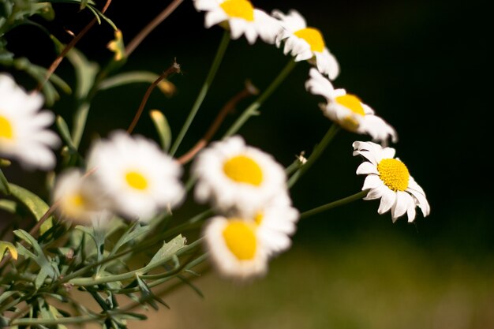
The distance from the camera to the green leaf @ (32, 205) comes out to 17.9 inches.
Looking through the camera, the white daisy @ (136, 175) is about 13.3 inches away.
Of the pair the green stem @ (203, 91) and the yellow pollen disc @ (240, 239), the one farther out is the green stem.
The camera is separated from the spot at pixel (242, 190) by 13.6 inches.
